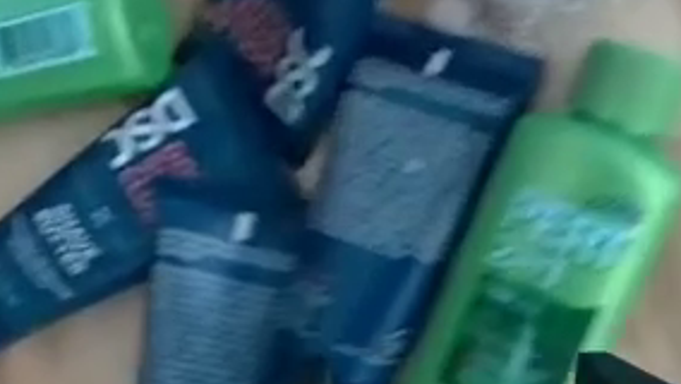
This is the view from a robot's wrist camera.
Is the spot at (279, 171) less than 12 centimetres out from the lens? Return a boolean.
false
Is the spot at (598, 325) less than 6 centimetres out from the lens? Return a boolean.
false
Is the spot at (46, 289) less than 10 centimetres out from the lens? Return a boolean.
false
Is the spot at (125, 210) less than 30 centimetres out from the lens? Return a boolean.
true
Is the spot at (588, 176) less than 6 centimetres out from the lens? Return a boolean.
false
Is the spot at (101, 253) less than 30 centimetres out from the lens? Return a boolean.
true
